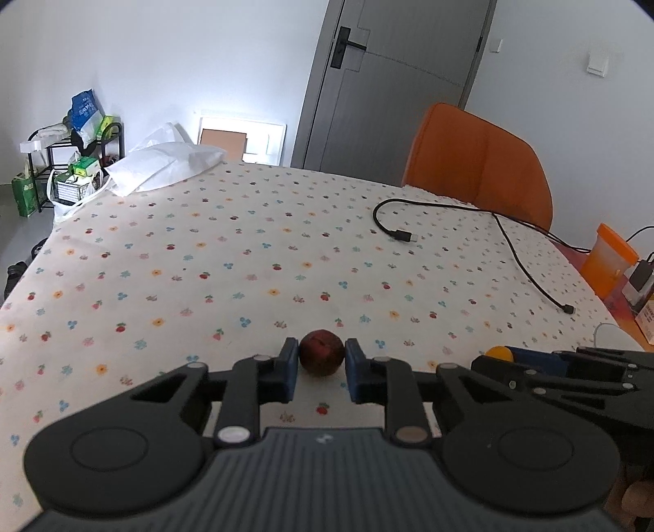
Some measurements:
Query: From the camera, how far is the spot at (x=139, y=136)?
Result: about 134.2 centimetres
Query: How far away does the spot at (x=79, y=387) sit from the point where this was shot?
Result: about 11.6 centimetres
Query: From the camera's point of view, is the spot at (x=418, y=26) more than 60 centimetres away? (yes/no)
Result: yes
